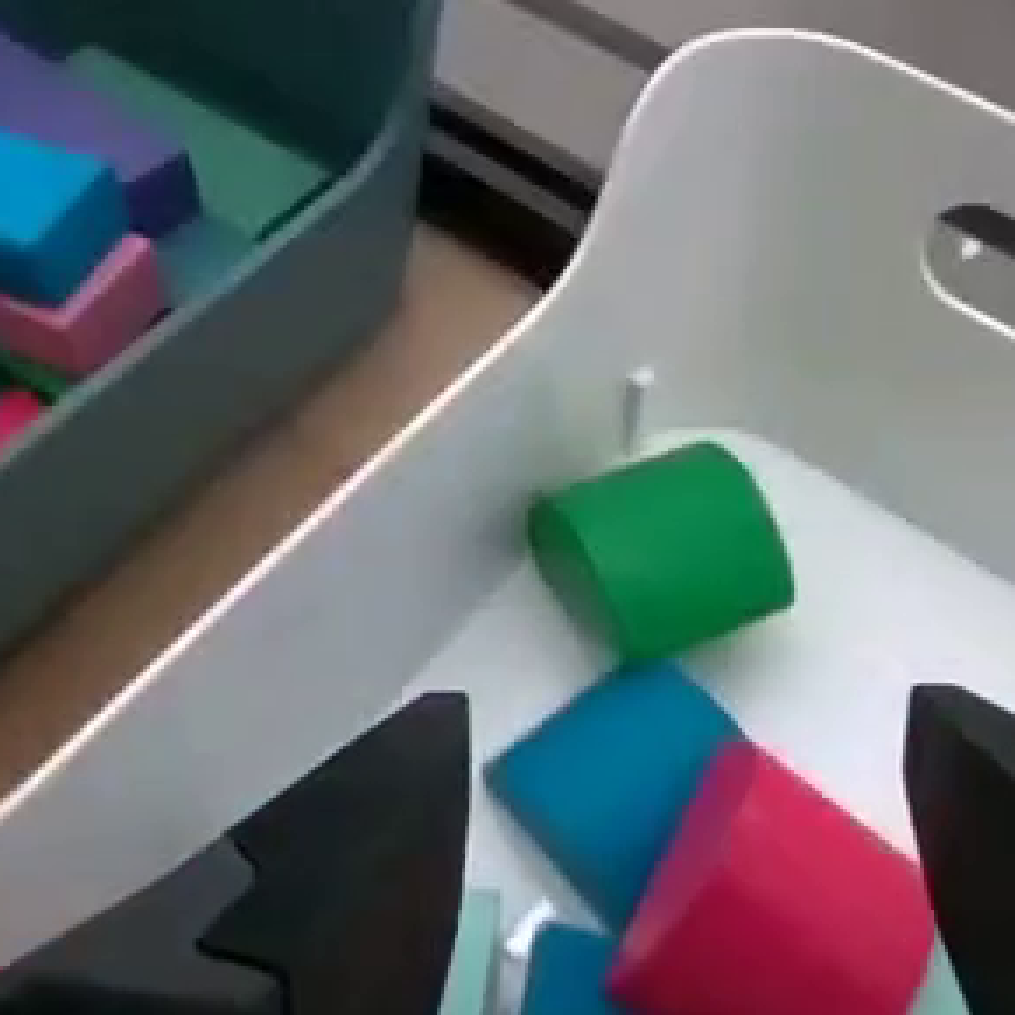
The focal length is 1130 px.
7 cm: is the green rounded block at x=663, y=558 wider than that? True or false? false
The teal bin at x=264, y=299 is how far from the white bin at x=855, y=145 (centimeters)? 9.3 cm
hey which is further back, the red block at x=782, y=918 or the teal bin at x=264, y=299 the teal bin
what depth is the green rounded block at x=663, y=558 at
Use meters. 0.166 m
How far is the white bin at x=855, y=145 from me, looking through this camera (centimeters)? 16.4 cm
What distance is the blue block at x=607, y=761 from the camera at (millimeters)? 163 mm
